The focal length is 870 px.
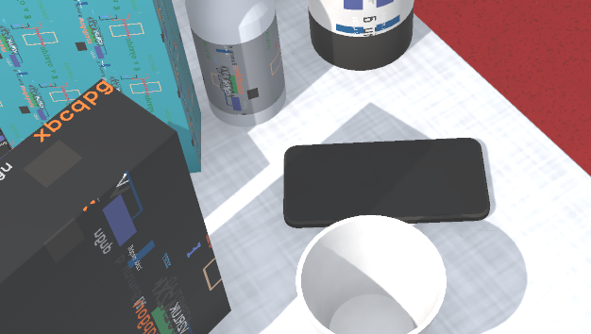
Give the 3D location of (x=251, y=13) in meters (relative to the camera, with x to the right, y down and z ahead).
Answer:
(-0.031, -0.108, 0.616)

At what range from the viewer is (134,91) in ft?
1.972

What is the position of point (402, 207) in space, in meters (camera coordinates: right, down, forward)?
(0.078, 0.029, 0.637)

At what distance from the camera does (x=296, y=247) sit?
2.079ft

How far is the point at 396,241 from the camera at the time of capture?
557 millimetres

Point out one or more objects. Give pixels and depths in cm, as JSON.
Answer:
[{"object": "bottle", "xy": [236, 41], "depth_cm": 62.6}, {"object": "cup", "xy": [371, 292], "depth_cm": 60.1}, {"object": "phone", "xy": [385, 182], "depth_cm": 65.1}]

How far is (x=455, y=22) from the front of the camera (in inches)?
70.35

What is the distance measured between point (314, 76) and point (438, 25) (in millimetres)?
1112

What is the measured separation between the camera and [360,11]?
0.676 meters

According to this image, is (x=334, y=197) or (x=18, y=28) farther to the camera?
(x=334, y=197)

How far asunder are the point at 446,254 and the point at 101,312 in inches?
10.11

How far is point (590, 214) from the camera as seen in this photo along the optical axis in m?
0.630

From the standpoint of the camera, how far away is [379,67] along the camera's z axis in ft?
2.395

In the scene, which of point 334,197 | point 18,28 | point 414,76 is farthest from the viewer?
point 414,76

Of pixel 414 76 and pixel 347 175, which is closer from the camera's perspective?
pixel 347 175

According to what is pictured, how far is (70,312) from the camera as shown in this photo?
1.496 feet

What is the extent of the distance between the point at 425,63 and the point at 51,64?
1.017 ft

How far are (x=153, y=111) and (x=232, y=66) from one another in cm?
7.0
